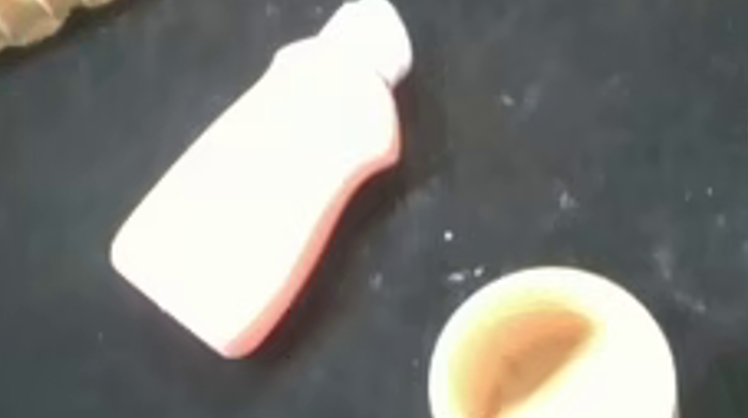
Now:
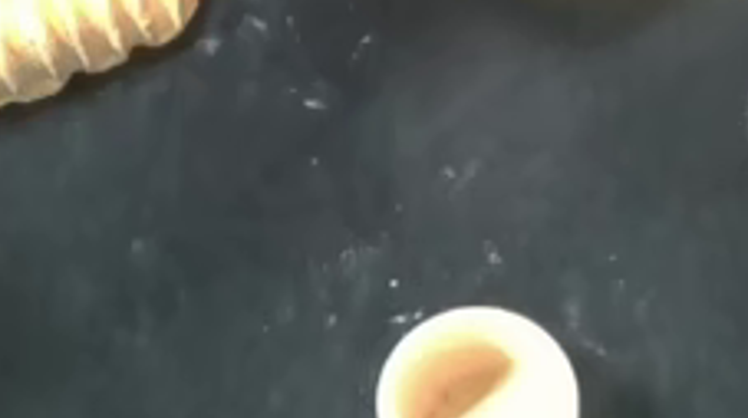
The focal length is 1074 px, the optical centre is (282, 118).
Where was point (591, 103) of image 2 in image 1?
[672, 2]
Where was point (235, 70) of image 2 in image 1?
out of view
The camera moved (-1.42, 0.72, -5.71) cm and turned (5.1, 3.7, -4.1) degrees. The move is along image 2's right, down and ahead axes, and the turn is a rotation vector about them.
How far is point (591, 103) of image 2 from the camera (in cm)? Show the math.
In image 1: (672, 2)
Lens distortion: small
With the camera's turn undone = (672, 2) rotated by (-5.1, -3.7, 4.1) degrees = (597, 124)
Parallax in y = 124 − 103 = 21 px
Pixels from centre = 124 − 118 = 6 px
Depth = (focal length × move down − pixels from centre × move ahead) / parallax = (1074 × 0.72 − 6 × (-5.71)) / 21 = (773.28 − (-34.26)) / 21 = 807.54 / 21 = 38.5 cm
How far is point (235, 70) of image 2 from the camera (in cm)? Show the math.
In image 1: out of view, so can't triangulate
Depth by eye ≈ 44.5 cm
